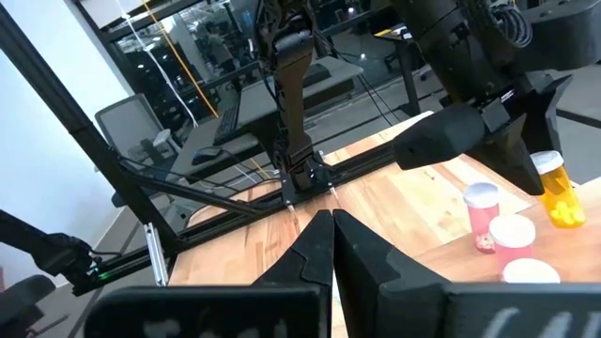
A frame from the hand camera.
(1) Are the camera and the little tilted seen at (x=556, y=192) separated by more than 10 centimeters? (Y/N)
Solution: Y.
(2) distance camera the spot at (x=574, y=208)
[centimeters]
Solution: About 25.9 centimeters.
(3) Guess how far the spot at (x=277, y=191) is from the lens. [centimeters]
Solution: About 78.3 centimeters.
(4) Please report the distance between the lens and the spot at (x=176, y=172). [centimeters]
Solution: About 107.3 centimeters.
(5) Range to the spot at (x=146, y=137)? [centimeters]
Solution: About 259.5 centimeters.
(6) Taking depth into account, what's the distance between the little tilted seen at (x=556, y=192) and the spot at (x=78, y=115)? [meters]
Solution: About 0.749 meters.
